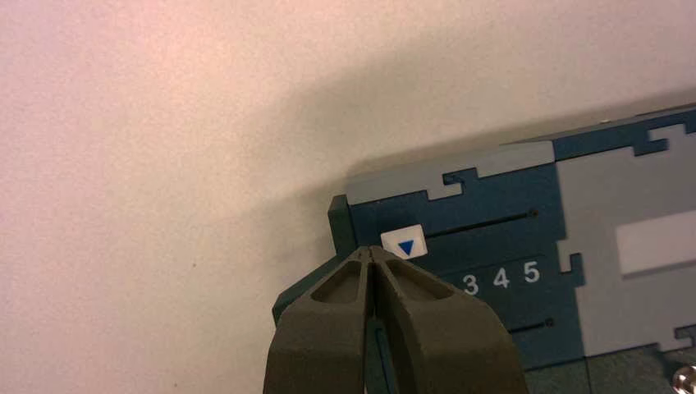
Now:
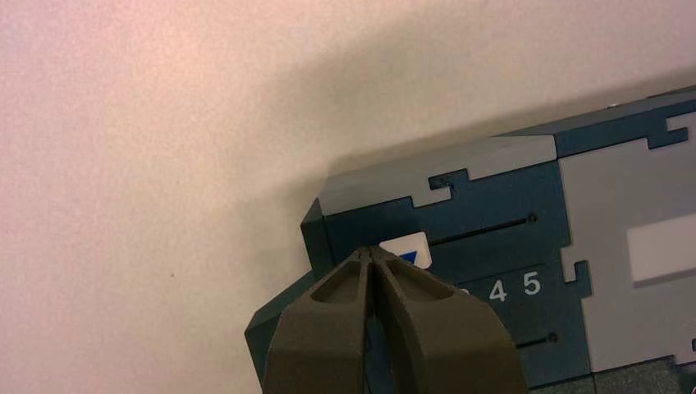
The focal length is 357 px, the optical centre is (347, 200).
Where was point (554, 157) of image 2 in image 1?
[552, 160]
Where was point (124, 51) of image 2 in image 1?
[164, 57]
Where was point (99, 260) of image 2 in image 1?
[127, 249]
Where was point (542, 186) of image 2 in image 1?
[542, 185]
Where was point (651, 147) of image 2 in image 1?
[636, 154]
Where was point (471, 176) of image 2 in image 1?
[480, 174]
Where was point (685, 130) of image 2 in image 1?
[665, 140]
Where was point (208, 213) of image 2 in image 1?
[231, 208]
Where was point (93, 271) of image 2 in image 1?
[121, 259]
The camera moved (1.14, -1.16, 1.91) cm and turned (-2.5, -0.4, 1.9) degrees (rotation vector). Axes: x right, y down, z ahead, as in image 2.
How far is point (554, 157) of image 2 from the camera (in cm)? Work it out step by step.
In image 1: (552, 160)
Lens distortion: small
Corrected for the turn = (552, 160) rotated by (2.5, 0.4, -1.9) degrees = (555, 137)
Shift in y = 137 - 157 = -20 px
Pixels from centre = 137 - 200 = -63 px
Depth = (focal length * move down - pixels from centre * move ahead) / shift = (357 * (-1.16) - (-63) * 1.91) / (-20) = (-414.12 - (-120.33)) / (-20) = -293.79 / (-20) = 14.7 cm
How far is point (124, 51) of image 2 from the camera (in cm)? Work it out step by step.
In image 1: (164, 57)
Lens distortion: small
Corrected for the turn = (164, 57) rotated by (2.5, 0.4, -1.9) degrees = (159, 45)
Shift in x = 159 - 124 = 35 px
Pixels from centre = 159 - 347 = -188 px
Depth = (focal length * move right - pixels from centre * move ahead) / shift = (357 * 1.14 - (-188) * 1.91) / 35 = (406.98 - (-359.08)) / 35 = 766.06 / 35 = 21.9 cm
